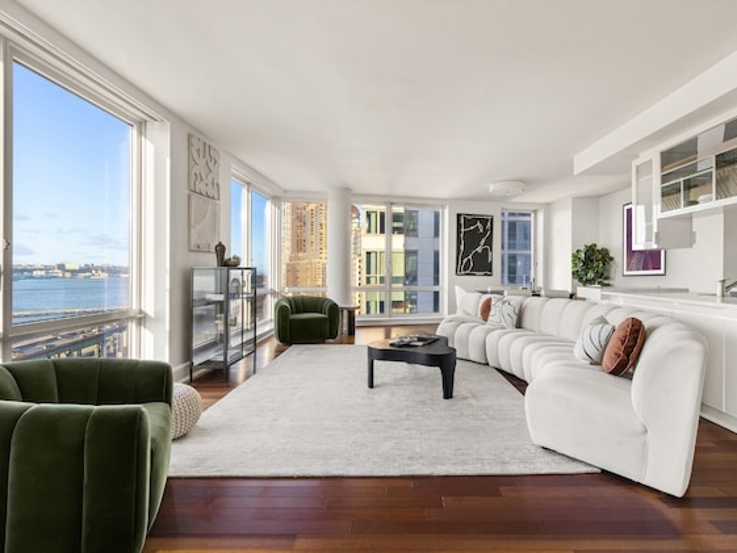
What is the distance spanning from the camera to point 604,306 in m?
3.51

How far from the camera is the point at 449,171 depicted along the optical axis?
6.26 meters

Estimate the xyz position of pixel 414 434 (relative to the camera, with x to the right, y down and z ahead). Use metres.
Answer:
(0.32, 1.09, 2.75)

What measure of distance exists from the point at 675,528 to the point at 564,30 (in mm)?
2832

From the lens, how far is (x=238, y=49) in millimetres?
2859

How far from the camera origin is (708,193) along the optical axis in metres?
3.39

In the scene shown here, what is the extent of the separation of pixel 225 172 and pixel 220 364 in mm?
2589

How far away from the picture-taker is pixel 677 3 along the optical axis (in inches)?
87.0

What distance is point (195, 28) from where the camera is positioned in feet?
8.65

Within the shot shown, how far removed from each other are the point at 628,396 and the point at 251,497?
7.06 feet

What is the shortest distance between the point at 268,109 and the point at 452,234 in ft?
18.1

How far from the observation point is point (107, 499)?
4.71 feet

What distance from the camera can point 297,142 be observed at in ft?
16.3

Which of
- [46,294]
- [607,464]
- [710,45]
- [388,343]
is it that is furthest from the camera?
[388,343]

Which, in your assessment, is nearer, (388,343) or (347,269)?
(388,343)

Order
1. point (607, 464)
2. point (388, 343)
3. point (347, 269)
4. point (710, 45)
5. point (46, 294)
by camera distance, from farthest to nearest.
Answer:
point (347, 269)
point (388, 343)
point (46, 294)
point (710, 45)
point (607, 464)

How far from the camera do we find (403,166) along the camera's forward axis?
6.02m

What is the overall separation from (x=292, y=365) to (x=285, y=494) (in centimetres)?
279

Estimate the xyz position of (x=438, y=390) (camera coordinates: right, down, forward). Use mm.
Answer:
(665, 1079, 3732)

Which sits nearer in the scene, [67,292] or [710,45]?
[710,45]

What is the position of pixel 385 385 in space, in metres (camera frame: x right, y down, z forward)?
(0.18, 1.08, 3.94)

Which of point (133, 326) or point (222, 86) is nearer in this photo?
point (222, 86)

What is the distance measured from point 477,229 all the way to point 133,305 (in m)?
6.75
